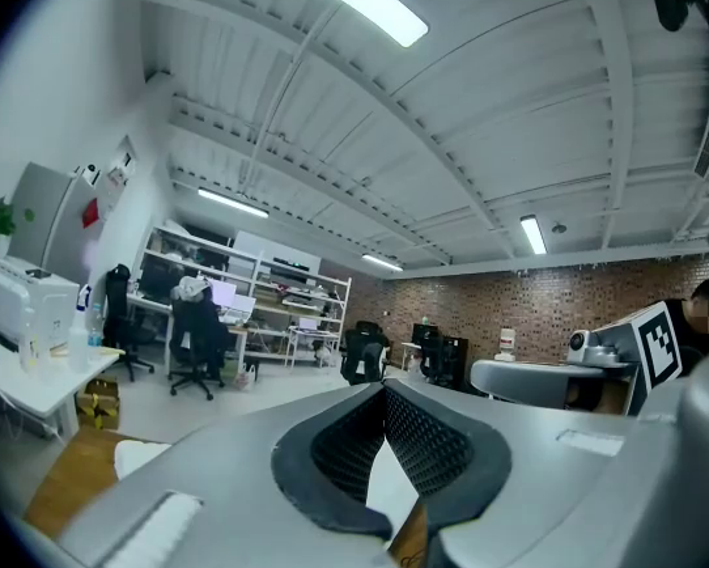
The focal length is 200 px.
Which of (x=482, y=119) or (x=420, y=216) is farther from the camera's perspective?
(x=420, y=216)

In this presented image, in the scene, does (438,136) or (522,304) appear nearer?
(438,136)

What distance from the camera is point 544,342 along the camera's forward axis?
7.671 feet

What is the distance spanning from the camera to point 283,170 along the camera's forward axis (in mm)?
2232

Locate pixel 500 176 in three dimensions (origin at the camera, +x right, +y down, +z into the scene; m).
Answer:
(1.585, -1.205, 1.651)

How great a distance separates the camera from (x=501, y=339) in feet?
9.277

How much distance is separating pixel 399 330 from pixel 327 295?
212.0 centimetres

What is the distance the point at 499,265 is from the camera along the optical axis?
3.242 meters

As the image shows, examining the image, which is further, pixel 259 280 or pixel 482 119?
pixel 259 280

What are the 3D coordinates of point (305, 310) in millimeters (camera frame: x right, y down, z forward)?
(-964, 526, 3846)

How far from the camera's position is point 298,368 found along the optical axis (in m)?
3.545

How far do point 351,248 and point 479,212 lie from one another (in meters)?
2.951

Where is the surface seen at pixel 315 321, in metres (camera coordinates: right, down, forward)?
(-0.733, 0.705, 3.709)

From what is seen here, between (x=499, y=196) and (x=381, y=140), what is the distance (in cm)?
162.3

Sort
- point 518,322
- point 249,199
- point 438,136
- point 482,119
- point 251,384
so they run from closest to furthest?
point 482,119 → point 438,136 → point 251,384 → point 518,322 → point 249,199

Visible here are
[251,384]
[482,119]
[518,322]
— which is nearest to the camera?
[482,119]

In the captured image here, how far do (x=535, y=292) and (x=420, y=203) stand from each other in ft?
8.543

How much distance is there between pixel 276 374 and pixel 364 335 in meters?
1.709

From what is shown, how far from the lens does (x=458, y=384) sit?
331.7 cm

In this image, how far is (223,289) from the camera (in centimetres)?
272.4

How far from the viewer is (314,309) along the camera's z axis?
392.3 cm

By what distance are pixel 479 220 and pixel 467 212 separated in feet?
1.001

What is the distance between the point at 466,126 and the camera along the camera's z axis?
1.266 meters
